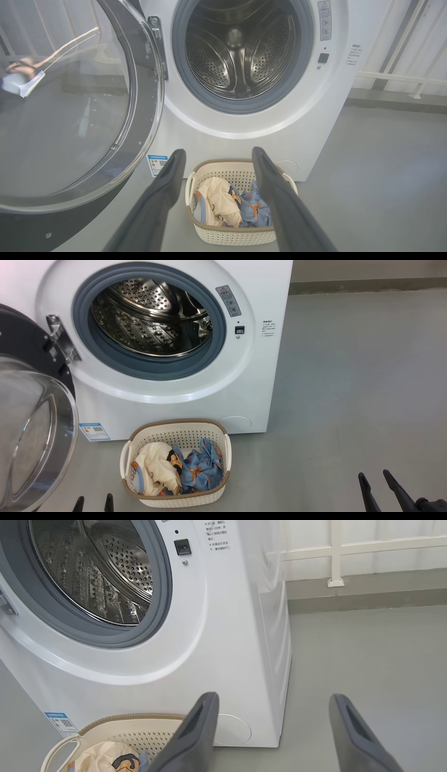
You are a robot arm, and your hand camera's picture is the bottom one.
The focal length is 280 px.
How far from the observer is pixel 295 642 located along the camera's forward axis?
99.1cm

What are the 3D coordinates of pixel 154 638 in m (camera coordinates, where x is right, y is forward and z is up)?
(-0.125, 0.539, 0.014)

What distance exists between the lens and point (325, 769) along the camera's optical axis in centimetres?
54.6

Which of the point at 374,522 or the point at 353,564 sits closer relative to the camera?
the point at 374,522

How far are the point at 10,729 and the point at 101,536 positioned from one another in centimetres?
66.3

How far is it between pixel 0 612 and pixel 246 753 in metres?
0.562

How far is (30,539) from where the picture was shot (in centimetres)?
55.6

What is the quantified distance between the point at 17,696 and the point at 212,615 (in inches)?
39.19

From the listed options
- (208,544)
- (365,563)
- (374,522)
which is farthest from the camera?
(365,563)

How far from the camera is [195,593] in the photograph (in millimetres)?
461

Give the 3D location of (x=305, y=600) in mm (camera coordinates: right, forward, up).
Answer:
(334, 1142, 186)

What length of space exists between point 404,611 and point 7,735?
4.571 ft

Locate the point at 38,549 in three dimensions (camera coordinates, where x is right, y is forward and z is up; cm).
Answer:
(-34.1, 57.3, 17.7)

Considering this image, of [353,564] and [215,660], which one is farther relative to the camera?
[353,564]

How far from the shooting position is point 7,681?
3.945 ft

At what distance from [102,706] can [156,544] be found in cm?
39.4

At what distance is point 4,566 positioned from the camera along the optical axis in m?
0.533

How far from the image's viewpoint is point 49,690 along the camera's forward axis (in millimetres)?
674

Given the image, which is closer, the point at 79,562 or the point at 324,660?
the point at 79,562

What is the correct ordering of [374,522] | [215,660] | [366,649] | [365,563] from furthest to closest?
[365,563] > [374,522] > [366,649] > [215,660]

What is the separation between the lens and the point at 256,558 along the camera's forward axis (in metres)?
0.456

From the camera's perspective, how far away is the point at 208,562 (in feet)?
1.348

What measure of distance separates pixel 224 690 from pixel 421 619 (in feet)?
2.718
